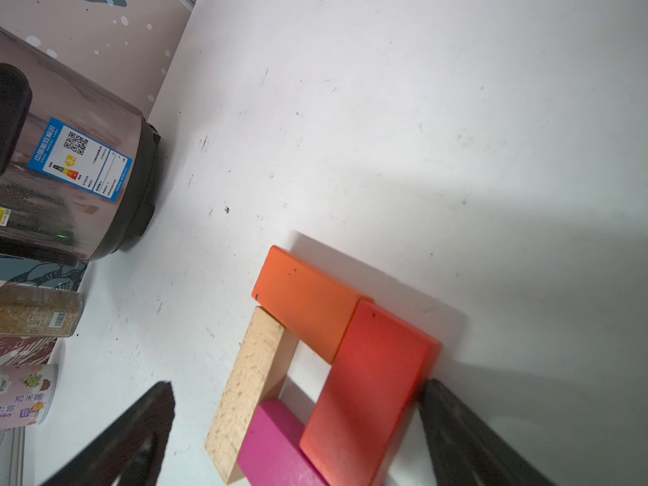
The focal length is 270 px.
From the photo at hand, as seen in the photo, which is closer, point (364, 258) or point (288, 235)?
point (364, 258)

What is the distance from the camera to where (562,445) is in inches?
3.24

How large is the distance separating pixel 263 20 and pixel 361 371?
0.29 m

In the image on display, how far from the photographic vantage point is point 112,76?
16.12 inches

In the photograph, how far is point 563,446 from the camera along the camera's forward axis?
0.08m

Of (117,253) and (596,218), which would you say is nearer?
(596,218)

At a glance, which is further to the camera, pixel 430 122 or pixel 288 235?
pixel 288 235

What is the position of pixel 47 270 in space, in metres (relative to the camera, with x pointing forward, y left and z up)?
(0.427, 0.480, -0.044)

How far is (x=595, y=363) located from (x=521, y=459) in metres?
0.04

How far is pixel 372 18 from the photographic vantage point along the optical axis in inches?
6.50

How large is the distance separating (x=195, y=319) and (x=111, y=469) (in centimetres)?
14.2

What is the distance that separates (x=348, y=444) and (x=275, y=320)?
2.23 inches

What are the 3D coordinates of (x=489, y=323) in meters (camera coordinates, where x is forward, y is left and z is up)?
(0.098, -0.055, -0.025)

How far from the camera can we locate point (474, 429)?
0.249ft

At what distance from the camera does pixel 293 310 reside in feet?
0.42

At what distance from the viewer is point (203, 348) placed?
0.596 feet

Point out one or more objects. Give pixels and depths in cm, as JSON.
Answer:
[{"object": "spice bottle", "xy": [20, 312], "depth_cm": 31.1}, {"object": "small tin", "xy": [16, 404], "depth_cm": 31.9}]

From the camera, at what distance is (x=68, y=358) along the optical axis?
349 millimetres
